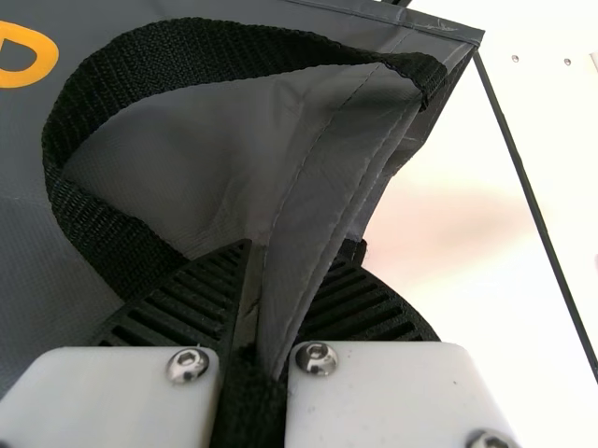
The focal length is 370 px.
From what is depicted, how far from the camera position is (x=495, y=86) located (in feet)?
1.728

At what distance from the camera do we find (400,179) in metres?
0.413

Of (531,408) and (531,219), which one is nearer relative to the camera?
(531,408)

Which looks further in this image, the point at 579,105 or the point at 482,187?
the point at 579,105

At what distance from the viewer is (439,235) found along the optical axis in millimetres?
412

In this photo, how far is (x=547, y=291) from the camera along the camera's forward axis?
452 millimetres

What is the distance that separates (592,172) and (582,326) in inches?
9.78

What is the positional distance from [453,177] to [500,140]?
4.63 inches

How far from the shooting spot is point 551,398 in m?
0.410

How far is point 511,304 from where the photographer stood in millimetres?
423

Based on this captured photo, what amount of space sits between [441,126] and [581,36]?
0.441 m

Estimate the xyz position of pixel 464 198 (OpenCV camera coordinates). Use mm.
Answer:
(202, -24, 442)

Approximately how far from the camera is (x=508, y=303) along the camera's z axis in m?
0.423

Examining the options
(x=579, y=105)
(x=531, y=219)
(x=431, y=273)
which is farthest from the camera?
(x=579, y=105)

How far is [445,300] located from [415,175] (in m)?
0.143

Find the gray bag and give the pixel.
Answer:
(103, 29)

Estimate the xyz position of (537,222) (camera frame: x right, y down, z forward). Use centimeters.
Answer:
(31.6, 0.6, 47.8)

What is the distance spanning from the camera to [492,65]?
53.7 centimetres
